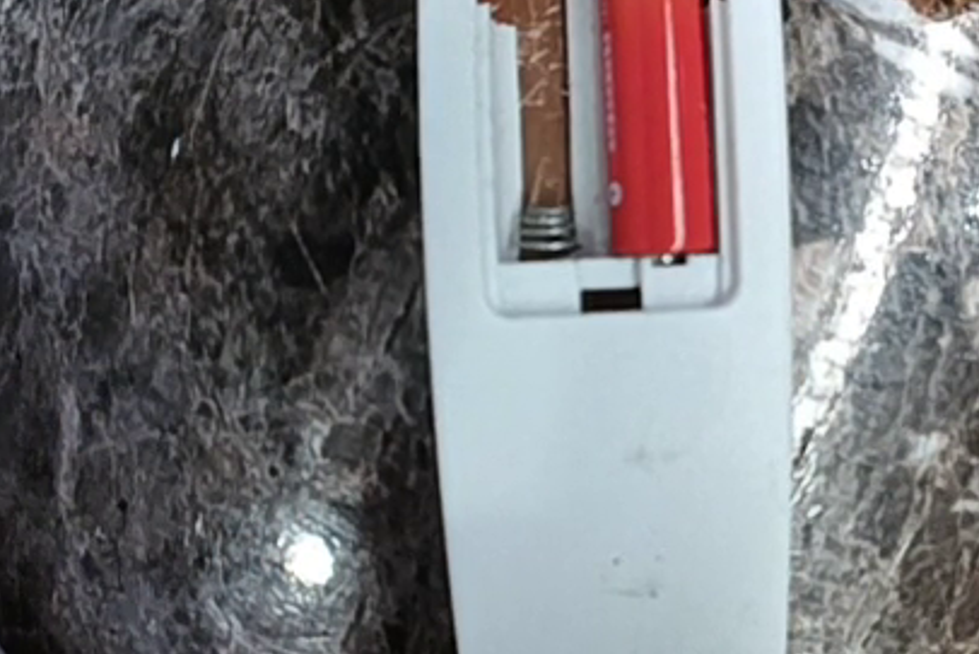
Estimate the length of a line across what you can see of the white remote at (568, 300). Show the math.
Actual size ≈ 3.4 cm
Edges: (428, 300), (789, 300)
Size in the image = 789 - 428 = 361 px
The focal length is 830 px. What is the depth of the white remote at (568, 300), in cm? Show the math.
Distance = focal length × actual size / size in the image = 830 × 3.4 / 361 = 7.8 cm
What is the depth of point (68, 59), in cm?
8.9
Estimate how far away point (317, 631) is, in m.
0.10
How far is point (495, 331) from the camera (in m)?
0.07
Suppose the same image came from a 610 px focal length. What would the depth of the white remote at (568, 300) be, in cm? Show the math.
Distance = focal length × actual size / size in the image = 610 × 3.4 / 361 = 5.7 cm
